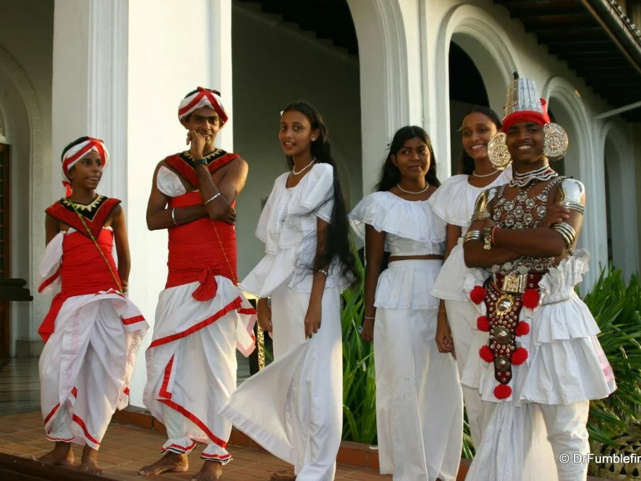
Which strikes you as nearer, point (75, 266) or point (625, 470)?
point (75, 266)

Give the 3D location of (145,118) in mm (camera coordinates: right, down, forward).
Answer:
(-1151, -805, 5239)

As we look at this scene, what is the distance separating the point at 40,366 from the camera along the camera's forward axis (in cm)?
385

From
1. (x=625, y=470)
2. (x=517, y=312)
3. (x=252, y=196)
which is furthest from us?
(x=252, y=196)

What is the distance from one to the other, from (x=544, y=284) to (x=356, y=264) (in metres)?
1.04

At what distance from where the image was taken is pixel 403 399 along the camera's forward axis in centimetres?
352

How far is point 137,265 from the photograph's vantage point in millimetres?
5164

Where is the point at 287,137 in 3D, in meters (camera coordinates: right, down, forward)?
(-0.15, -0.47, 3.68)

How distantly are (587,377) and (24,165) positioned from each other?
838 cm

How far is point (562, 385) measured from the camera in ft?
9.15

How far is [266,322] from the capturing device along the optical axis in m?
3.76

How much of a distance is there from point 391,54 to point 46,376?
5257 millimetres

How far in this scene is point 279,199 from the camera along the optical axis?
3.69 m

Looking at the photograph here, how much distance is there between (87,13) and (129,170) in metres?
1.06

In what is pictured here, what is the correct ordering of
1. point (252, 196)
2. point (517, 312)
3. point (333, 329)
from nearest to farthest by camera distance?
point (517, 312) → point (333, 329) → point (252, 196)

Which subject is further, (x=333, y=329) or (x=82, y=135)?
(x=82, y=135)

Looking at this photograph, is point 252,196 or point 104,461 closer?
point 104,461

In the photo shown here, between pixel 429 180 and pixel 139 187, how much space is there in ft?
6.96

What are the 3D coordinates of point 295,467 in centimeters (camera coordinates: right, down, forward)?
(-11, 101, 355)

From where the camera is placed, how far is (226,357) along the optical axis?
3.72m

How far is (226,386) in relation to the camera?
12.1 ft

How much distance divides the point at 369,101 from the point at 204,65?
267 centimetres

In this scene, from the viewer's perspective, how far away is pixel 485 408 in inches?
124
